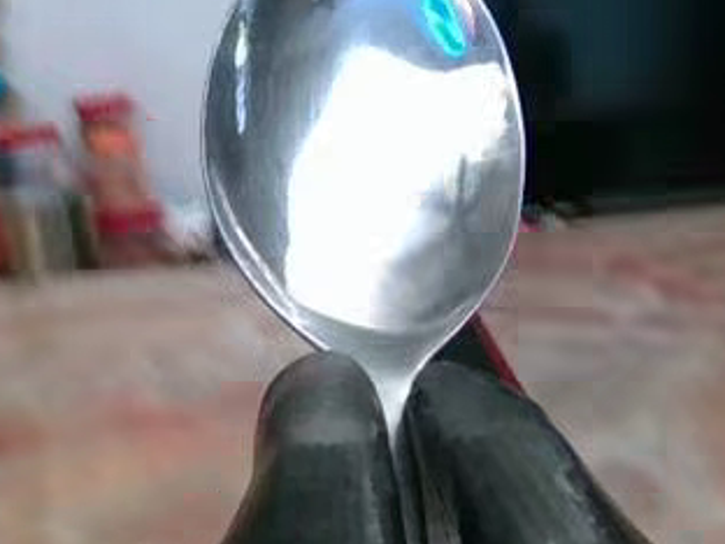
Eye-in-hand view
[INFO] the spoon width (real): 4.6 cm
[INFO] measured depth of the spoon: 11.7 cm
